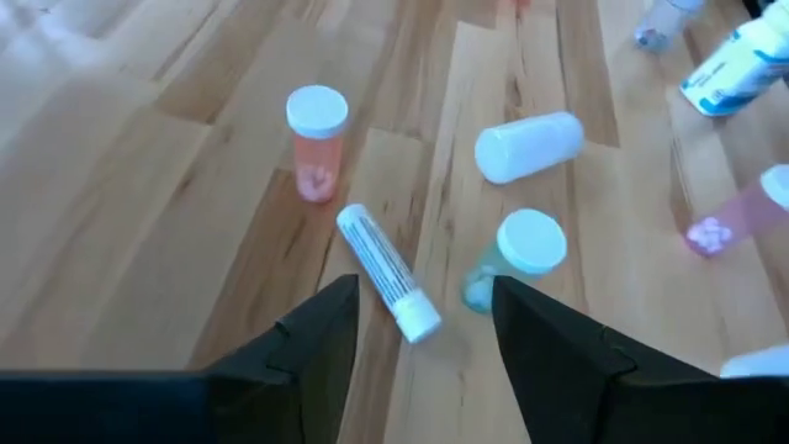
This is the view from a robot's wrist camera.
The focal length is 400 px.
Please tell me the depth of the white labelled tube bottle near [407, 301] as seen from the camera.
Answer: About 0.18 metres.
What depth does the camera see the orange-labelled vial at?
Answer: About 0.17 metres.
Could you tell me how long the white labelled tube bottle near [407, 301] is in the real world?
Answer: About 0.07 metres.
